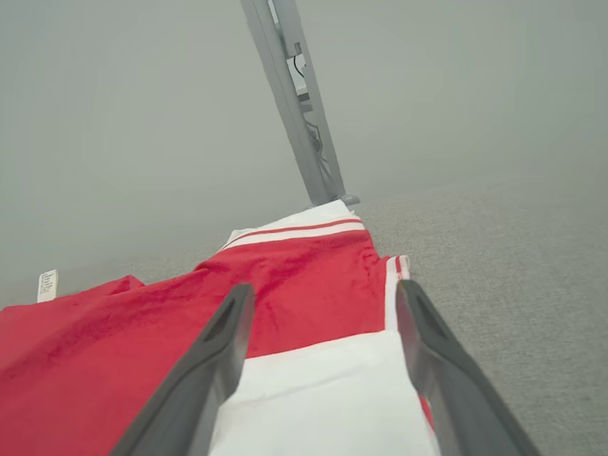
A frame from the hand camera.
closer to camera (point <350, 154> vs point <474, 194>)	point <474, 194>
closer to camera (point <55, 96> vs point <140, 220>)	point <55, 96>
closer to camera (point <54, 347> vs point <586, 391>)	point <586, 391>
point <188, 113> observed depth	62.8 centimeters
